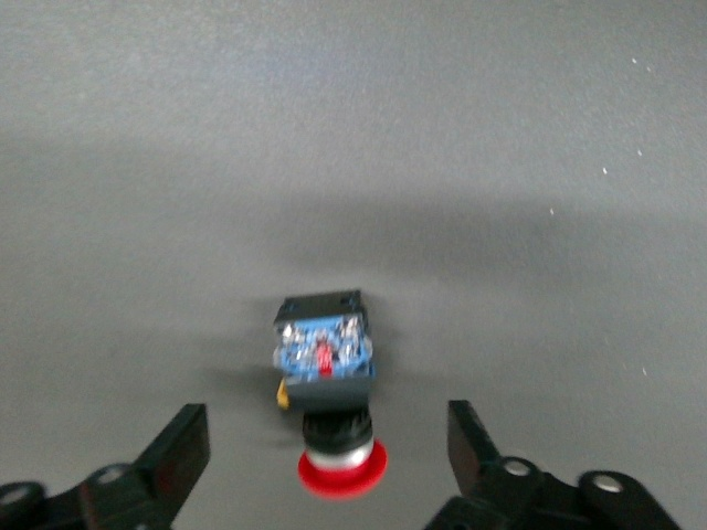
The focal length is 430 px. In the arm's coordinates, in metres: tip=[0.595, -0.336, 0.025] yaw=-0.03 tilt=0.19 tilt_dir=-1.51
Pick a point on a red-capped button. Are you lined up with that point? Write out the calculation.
Red-capped button: at (328, 364)
Spot straight below the gripper: (330, 431)
Offset right in the picture ≈ 0.000 m
Offset up in the picture ≈ 0.028 m
Picture right, in the arm's axes = (cos(yaw), sin(yaw)) = (cos(-0.03), sin(-0.03)) = (1.000, -0.030)
Picture up, in the arm's axes = (-sin(yaw), cos(yaw)) = (0.030, 1.000)
Move = offset right * picture right + offset up * picture up = 0.000 * (1.000, -0.030) + 0.028 * (0.030, 1.000) = (0.001, 0.028) m
Goal = tip + move = (0.595, -0.336) + (0.001, 0.028) = (0.596, -0.308) m
Distance to move = sqrt(0.001^2 + 0.028^2) = 0.028 m
Lined up (within 0.02 m)? 0.028 >= 0.02, so no
